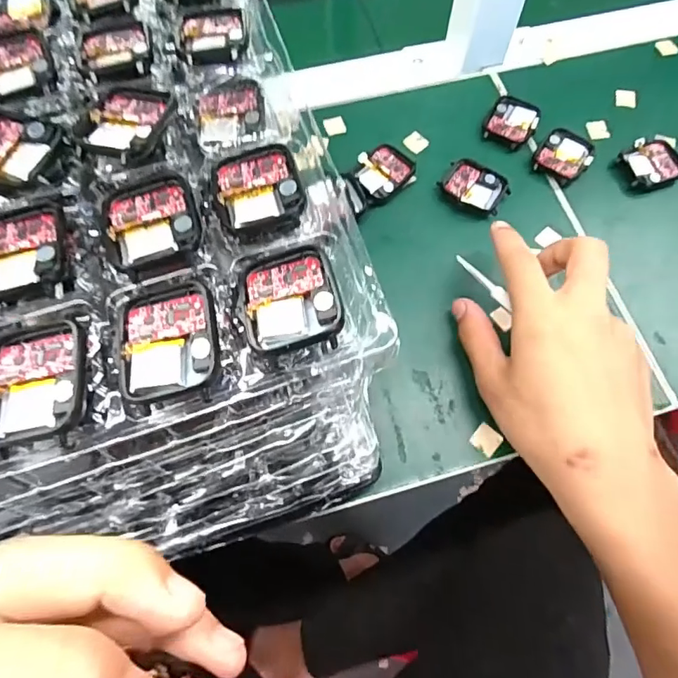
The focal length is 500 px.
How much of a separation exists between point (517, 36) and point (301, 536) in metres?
0.864

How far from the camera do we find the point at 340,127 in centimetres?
39.1

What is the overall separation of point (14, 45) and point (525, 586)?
2.124 feet

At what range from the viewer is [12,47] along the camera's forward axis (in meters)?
0.248

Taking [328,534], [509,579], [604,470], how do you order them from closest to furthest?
[604,470]
[509,579]
[328,534]

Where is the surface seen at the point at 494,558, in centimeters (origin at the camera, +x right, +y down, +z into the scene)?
(18.1, 25.0, 60.7)

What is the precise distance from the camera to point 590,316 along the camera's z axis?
0.264 meters

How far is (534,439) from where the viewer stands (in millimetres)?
267

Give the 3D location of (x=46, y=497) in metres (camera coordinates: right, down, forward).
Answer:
(-0.114, 0.060, 0.204)

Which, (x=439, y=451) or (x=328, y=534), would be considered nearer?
(x=439, y=451)

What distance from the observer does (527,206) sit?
361mm

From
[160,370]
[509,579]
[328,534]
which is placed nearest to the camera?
[160,370]

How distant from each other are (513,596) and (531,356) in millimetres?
428

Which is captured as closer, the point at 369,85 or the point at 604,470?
the point at 604,470

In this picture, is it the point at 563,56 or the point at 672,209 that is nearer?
the point at 672,209

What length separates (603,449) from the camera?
252mm

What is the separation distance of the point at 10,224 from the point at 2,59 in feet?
0.344

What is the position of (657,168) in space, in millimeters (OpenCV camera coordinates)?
(241, -130, 367)

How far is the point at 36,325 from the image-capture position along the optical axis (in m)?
0.199

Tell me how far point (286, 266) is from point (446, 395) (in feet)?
0.528

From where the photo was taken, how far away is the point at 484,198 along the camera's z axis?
35.9 cm

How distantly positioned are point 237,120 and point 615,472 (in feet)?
0.840

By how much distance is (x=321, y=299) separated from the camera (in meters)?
0.189
